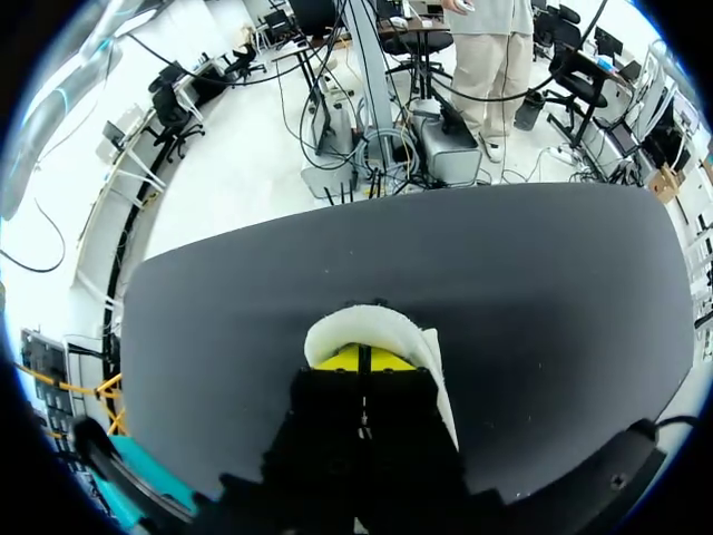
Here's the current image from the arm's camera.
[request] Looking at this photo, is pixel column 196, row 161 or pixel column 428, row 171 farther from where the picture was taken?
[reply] The farther one is pixel column 196, row 161.
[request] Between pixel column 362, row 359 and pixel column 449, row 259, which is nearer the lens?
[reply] Should be pixel column 362, row 359.
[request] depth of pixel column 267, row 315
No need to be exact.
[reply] Looks like 225 mm.
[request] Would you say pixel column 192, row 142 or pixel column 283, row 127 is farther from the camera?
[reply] Pixel column 192, row 142 is further.
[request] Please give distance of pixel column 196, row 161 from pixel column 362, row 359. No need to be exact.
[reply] They're about 2732 mm apart.
